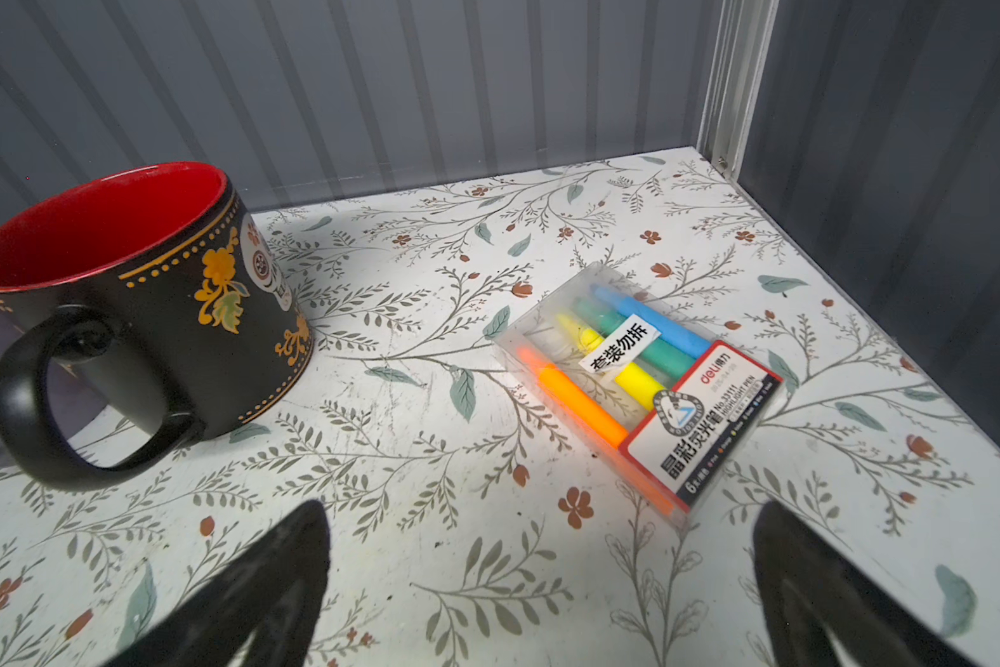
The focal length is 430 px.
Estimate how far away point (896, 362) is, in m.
0.248
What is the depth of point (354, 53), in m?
0.388
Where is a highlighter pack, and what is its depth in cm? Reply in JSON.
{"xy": [659, 393], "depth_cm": 22.5}
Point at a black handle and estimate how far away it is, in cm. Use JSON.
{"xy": [75, 335], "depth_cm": 17.5}
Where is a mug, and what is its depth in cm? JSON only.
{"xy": [134, 275], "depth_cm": 18.5}
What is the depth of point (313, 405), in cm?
25.7
